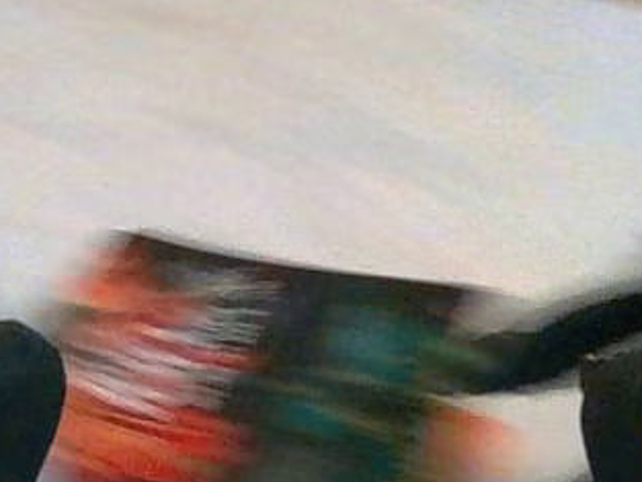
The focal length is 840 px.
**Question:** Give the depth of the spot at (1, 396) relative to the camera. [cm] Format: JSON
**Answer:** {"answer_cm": 8.2}

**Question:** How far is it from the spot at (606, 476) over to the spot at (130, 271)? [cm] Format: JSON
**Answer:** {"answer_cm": 33.0}

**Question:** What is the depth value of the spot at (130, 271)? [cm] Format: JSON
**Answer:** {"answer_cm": 40.2}

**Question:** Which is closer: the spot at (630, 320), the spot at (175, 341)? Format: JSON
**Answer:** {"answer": "spot at (630, 320)"}

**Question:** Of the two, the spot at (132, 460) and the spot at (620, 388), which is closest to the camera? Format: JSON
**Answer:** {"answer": "spot at (620, 388)"}

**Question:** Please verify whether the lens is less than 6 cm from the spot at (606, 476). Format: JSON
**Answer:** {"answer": false}

